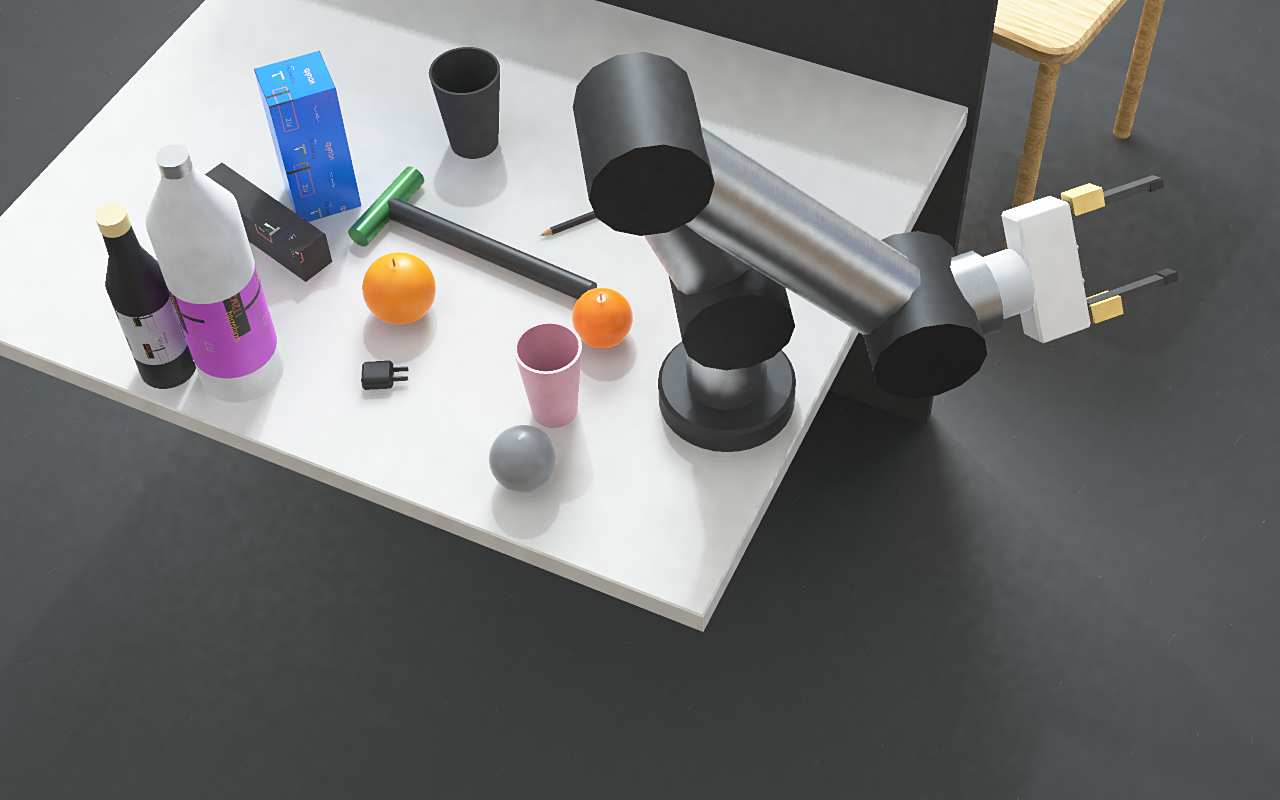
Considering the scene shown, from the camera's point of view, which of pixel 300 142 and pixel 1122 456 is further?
pixel 1122 456

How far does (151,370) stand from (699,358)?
1.912 ft

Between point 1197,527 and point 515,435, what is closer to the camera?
point 515,435

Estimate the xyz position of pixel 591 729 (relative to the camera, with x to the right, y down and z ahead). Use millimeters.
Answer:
(-62, 422, 2265)

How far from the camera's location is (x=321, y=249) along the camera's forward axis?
1925mm

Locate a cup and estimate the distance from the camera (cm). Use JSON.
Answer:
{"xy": [544, 358], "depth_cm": 178.9}

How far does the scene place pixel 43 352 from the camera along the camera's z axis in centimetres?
188.4

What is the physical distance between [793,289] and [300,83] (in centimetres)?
61.4

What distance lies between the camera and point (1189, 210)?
9.168 feet

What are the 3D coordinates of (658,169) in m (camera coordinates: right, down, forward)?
(0.015, -0.191, 1.465)

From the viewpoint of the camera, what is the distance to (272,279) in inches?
76.34

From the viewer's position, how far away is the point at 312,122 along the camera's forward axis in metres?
1.886

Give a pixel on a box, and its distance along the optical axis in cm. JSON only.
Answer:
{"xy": [275, 226], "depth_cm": 192.5}

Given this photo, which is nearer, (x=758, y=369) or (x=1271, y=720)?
(x=758, y=369)

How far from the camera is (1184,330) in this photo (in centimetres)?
264.3

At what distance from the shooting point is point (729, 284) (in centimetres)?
161.4

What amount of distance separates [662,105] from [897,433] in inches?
45.66

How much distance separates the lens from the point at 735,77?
83.41 inches

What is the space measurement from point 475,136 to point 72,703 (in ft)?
3.081
